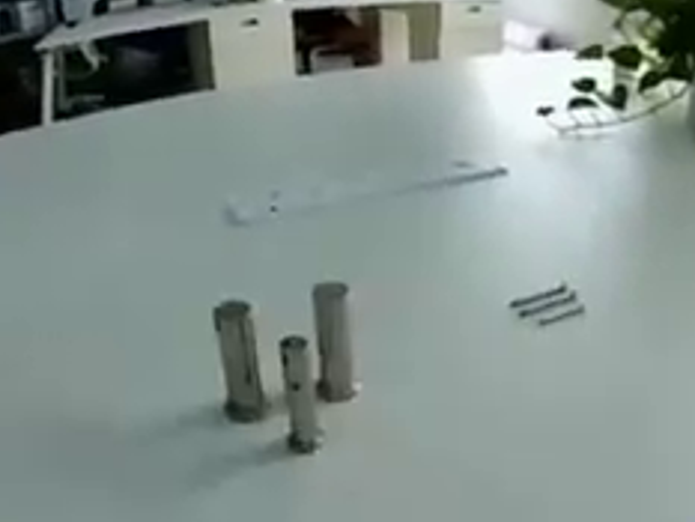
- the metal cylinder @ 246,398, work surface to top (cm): 6
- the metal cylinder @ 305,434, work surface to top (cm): 6
